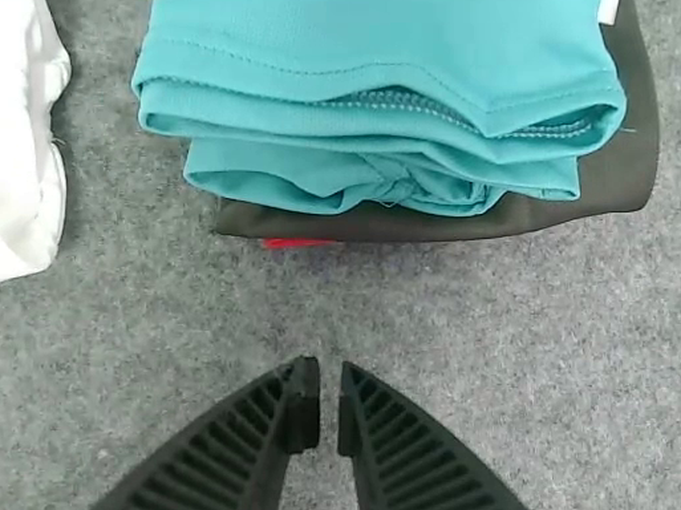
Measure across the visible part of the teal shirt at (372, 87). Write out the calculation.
Real size ≈ 14.3 cm
Edges: (133, 87), (620, 87)
Size in the image = 620 - 133 = 487 px
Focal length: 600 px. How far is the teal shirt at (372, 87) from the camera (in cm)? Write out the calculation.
Depth = focal length * real size / size in the image = 600 * 14.3 / 487 = 17.6 cm
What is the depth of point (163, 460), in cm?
9.7
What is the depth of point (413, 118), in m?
0.174
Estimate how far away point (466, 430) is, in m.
0.239
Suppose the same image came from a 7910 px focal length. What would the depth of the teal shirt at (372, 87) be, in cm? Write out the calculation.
Depth = focal length * real size / size in the image = 7910 * 14.3 / 487 = 232.3 cm
